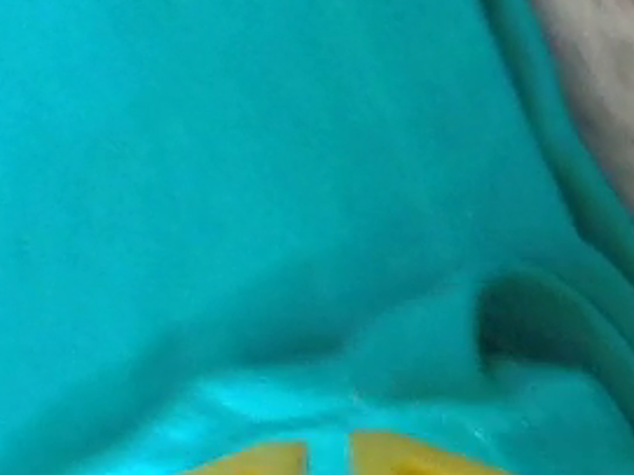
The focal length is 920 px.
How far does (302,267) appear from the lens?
0.123 meters

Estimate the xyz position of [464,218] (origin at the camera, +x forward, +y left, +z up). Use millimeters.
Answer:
(106, -17, 2)

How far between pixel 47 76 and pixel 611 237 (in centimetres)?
8.8

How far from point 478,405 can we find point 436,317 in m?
0.012

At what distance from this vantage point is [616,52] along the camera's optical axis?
0.094 metres

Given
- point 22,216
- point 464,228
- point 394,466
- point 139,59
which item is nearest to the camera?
point 394,466

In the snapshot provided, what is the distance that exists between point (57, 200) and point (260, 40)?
0.051 meters

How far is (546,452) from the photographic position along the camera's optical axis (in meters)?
0.107

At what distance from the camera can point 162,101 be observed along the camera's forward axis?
0.420 feet

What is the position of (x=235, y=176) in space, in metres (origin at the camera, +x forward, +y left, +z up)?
(0.124, 0.011, 0.008)

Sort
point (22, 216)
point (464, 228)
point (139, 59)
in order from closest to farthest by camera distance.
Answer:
1. point (464, 228)
2. point (139, 59)
3. point (22, 216)

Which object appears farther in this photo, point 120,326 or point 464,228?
point 120,326

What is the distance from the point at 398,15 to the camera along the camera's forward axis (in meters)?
0.102

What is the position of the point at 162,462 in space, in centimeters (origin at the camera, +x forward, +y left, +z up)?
(14.9, 2.4, -3.5)

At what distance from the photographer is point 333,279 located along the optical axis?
0.396 feet

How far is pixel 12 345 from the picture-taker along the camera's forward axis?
0.540ft

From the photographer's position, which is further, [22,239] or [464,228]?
[22,239]

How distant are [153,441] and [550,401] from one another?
7.2 centimetres

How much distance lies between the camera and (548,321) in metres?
0.101

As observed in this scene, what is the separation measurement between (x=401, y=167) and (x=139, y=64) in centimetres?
4.4

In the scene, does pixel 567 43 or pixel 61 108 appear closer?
pixel 567 43

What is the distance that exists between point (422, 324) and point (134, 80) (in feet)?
0.177

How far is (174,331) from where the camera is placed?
0.462 feet
